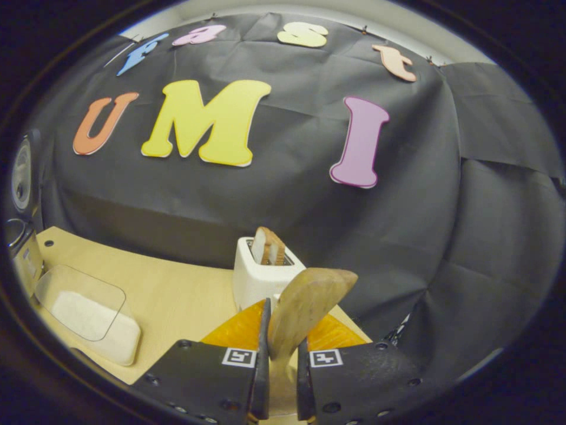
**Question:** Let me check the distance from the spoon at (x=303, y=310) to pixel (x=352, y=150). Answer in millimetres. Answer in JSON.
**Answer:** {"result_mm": 514}

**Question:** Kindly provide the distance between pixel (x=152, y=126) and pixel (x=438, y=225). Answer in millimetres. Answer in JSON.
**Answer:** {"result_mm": 1023}

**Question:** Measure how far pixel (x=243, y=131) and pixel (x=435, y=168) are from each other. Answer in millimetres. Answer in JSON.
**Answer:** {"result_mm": 632}

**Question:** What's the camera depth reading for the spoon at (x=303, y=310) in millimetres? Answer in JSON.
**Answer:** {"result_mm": 77}

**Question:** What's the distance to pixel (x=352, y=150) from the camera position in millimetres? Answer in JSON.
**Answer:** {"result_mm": 490}

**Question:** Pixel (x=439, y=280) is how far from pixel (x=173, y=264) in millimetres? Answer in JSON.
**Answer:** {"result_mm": 936}

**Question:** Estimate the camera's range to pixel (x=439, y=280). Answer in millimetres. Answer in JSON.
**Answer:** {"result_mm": 506}

